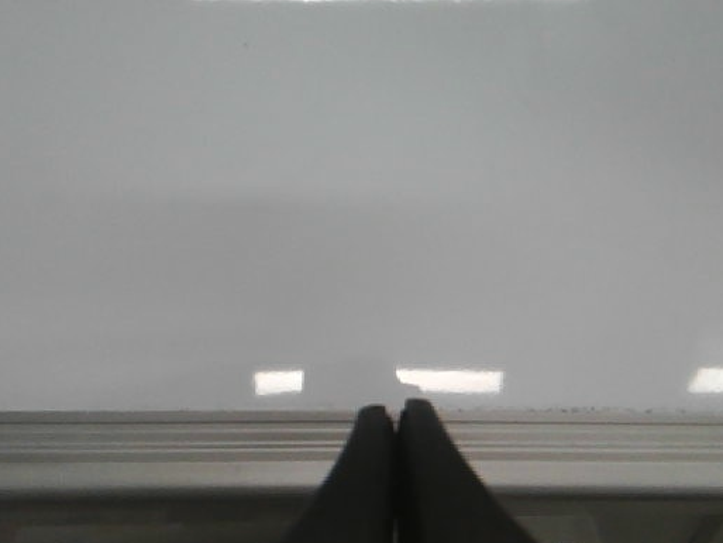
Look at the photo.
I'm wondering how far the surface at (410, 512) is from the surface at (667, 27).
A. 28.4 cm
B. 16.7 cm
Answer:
B
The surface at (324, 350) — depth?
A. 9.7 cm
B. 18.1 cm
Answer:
B
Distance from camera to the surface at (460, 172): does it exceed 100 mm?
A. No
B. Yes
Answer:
B
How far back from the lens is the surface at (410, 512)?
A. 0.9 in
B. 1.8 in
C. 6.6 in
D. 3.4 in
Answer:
D
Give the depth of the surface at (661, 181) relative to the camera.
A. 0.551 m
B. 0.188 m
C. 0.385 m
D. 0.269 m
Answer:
B
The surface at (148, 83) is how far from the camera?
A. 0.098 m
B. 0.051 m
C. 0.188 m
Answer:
C
